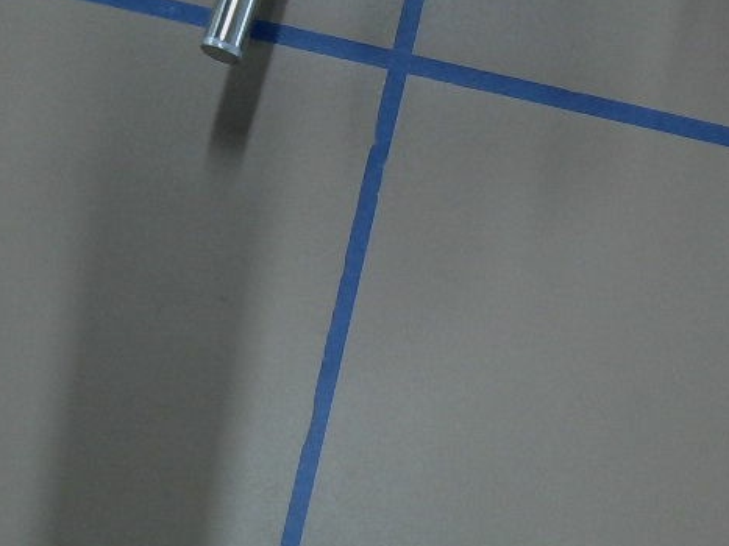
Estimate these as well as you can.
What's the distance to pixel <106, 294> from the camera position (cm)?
Around 37 cm
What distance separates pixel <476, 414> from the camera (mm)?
Around 377 mm
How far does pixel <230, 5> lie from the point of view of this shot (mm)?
Around 314 mm
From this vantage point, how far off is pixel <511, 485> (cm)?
Around 38 cm
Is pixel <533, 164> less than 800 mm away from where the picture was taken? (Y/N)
Y
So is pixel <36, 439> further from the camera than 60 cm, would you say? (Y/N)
N
